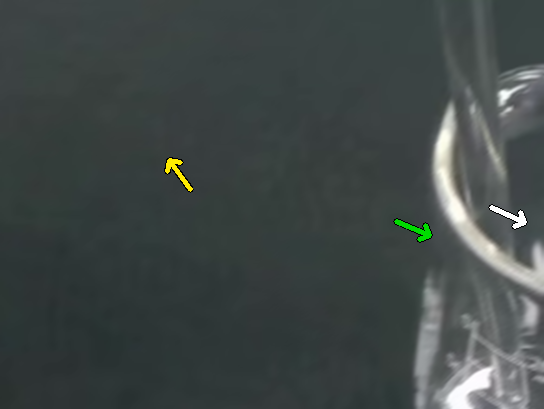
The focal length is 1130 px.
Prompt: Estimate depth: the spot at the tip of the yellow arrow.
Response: 37.1cm

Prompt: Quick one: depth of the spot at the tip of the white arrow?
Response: 27.1cm

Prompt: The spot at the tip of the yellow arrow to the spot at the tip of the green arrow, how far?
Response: 8.9cm

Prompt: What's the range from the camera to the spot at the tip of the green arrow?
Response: 34.6cm

